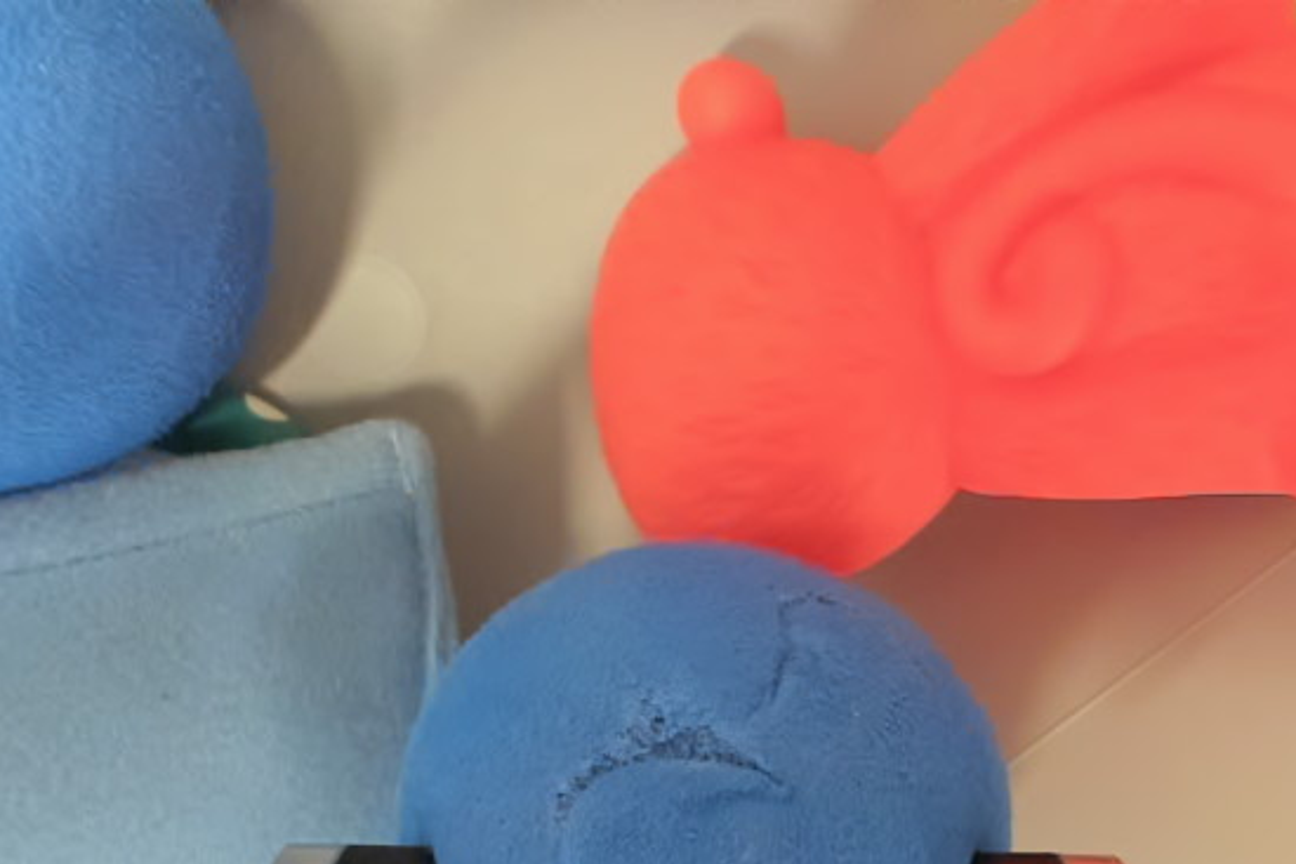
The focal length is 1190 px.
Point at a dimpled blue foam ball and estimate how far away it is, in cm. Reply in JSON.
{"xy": [703, 851], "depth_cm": 9.2}
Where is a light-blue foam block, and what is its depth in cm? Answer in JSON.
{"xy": [168, 707], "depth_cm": 12.0}
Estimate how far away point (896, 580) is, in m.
0.156
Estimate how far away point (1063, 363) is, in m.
0.115
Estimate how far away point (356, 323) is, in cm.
15.2
